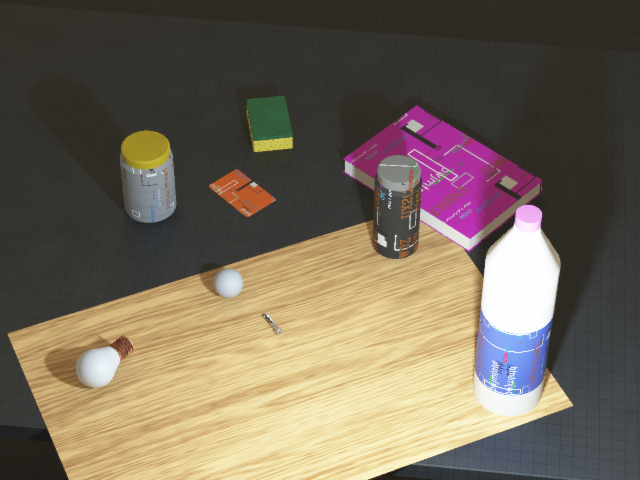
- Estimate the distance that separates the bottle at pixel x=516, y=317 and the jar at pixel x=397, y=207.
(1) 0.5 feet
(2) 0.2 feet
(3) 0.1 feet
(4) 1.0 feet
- (4)
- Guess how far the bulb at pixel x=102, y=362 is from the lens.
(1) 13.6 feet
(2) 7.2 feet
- (2)
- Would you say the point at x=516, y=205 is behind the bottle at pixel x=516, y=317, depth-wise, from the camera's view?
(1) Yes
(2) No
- (1)
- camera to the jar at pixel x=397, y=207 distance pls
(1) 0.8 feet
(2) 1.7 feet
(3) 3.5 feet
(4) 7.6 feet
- (4)
